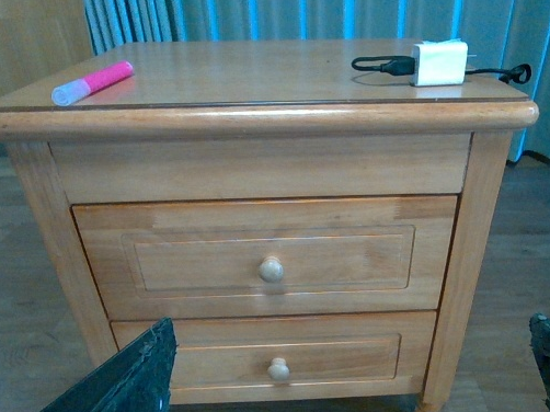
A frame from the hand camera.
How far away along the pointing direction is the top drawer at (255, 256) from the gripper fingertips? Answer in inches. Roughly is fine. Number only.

12

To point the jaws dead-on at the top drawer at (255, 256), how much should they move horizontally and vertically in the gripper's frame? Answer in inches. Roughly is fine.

3 left, then 7 down

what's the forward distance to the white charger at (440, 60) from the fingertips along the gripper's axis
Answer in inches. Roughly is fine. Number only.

14

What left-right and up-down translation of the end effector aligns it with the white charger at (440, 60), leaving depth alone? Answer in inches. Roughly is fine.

4 right, then 0 up

